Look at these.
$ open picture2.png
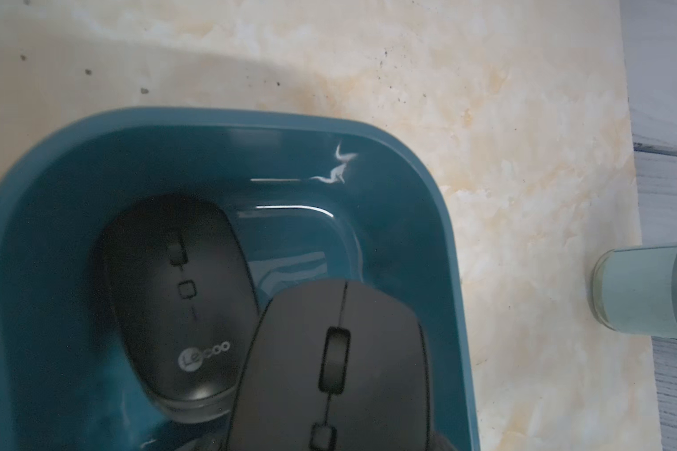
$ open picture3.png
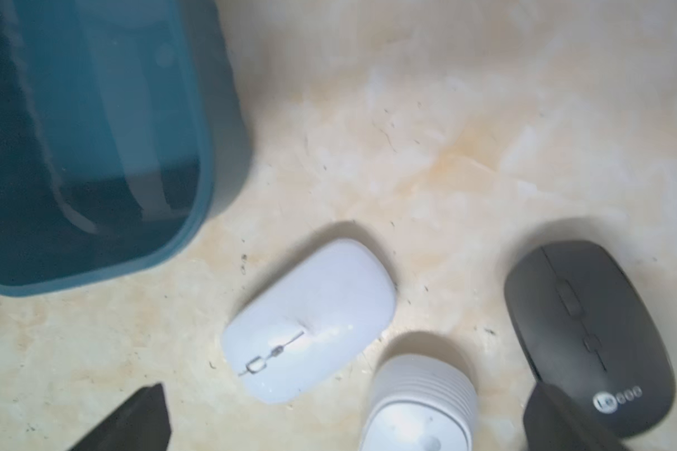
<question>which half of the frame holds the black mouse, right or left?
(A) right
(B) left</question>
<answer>A</answer>
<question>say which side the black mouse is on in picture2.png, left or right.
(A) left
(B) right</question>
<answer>A</answer>
